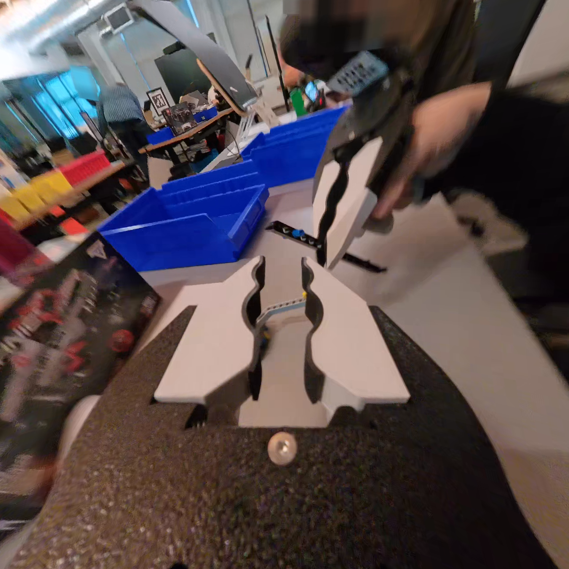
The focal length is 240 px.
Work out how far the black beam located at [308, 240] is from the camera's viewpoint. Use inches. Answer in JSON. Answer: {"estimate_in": 7.3}
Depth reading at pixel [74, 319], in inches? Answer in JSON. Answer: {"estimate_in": 10.6}
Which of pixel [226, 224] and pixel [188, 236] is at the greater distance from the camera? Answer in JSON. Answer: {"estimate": "pixel [226, 224]"}
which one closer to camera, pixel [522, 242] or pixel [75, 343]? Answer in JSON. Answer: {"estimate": "pixel [75, 343]"}
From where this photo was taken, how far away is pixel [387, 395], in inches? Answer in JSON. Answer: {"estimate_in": 2.5}
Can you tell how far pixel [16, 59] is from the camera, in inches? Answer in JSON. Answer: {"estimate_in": 183.9}
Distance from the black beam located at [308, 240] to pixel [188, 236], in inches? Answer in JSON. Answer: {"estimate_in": 10.7}
